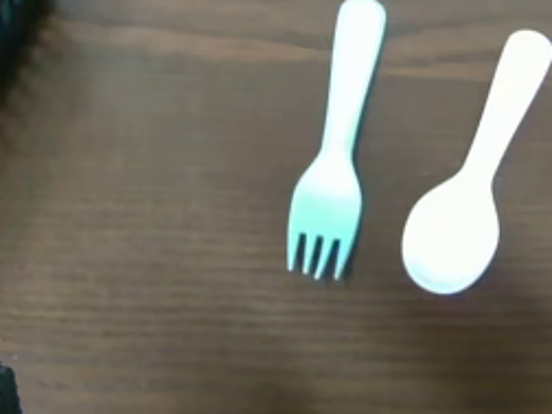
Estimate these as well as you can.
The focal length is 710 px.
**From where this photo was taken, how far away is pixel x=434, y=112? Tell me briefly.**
Estimated at 30.1cm.

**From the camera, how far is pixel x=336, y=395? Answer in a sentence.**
It's roughly 22.7cm from the lens.

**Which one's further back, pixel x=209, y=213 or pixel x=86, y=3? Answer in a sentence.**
Pixel x=86, y=3 sits farther back.

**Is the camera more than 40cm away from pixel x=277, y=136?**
No.

